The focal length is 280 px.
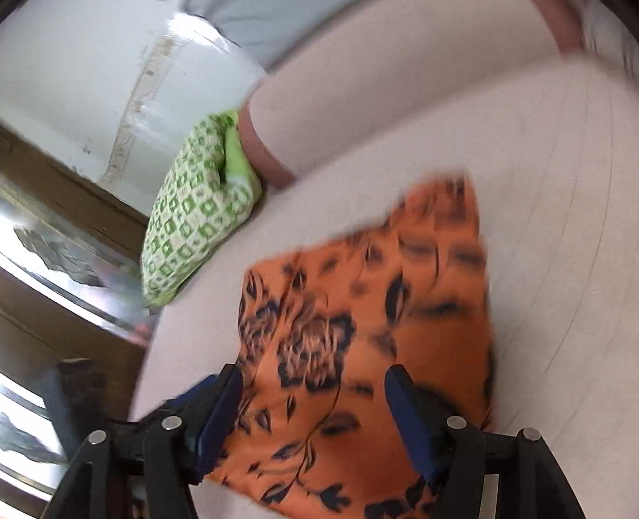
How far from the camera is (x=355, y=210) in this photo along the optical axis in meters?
0.36

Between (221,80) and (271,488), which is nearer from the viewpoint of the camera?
(271,488)

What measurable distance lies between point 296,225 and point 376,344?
318 millimetres

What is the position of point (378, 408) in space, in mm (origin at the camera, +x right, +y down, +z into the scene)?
(35, 85, 139)

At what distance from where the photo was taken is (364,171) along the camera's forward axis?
0.40m

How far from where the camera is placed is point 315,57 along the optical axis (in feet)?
1.41

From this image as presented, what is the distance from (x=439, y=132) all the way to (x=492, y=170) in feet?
0.42

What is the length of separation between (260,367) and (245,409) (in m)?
0.04

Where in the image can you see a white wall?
(83, 69)

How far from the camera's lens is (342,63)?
40.3 cm

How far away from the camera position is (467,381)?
0.387 ft

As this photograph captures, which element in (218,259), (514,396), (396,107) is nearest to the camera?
(514,396)

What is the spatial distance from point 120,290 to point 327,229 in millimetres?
1138

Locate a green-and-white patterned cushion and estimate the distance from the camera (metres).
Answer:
(198, 211), 0.577 metres

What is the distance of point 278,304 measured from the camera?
0.27 meters

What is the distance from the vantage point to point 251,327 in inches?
10.81

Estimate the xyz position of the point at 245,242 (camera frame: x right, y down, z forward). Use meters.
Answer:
(-0.157, -0.039, 0.572)

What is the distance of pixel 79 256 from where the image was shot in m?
0.90

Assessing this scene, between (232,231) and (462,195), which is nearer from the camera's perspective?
(462,195)
